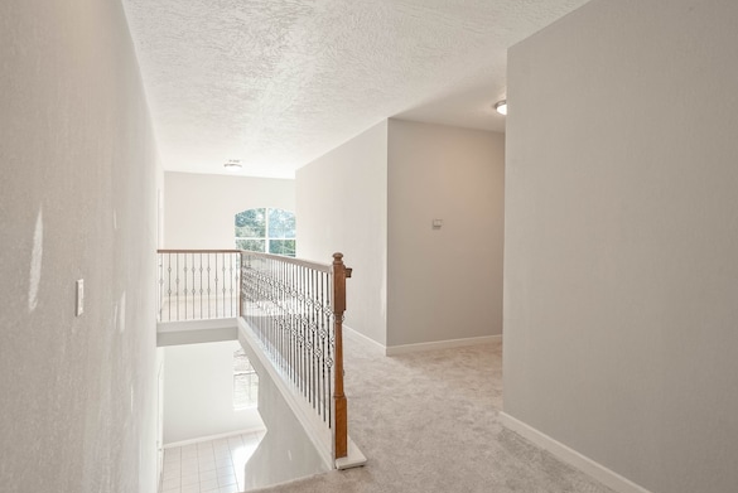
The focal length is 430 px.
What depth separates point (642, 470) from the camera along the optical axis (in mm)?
2047

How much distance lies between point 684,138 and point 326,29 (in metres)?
2.02

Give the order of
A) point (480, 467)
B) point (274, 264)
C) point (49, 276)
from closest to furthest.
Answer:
1. point (49, 276)
2. point (480, 467)
3. point (274, 264)

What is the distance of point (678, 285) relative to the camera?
1.92 meters

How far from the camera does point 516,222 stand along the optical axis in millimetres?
2853

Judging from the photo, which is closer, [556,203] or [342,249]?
[556,203]

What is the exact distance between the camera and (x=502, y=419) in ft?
9.56

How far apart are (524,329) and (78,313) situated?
2.43m

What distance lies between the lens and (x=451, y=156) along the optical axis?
4799mm

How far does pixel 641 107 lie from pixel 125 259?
2.97m

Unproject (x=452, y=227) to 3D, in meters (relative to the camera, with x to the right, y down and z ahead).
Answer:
(0.94, -0.21, 4.81)

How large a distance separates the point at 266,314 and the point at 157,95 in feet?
7.77

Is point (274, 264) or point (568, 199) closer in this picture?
point (568, 199)

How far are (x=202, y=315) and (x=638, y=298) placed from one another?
5.95 meters

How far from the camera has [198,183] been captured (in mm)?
8333

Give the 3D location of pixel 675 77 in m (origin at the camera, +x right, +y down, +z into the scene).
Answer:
(1.37, -0.76, 1.93)

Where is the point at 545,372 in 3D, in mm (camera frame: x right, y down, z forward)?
(1075, 769, 2613)

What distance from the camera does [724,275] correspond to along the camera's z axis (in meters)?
1.75

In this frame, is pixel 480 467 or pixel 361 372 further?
pixel 361 372

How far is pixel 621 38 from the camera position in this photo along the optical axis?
2163 millimetres

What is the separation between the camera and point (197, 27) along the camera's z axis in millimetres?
2632

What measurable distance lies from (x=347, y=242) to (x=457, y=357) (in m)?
2.03

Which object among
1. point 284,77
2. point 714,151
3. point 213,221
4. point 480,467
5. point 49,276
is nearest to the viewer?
point 49,276
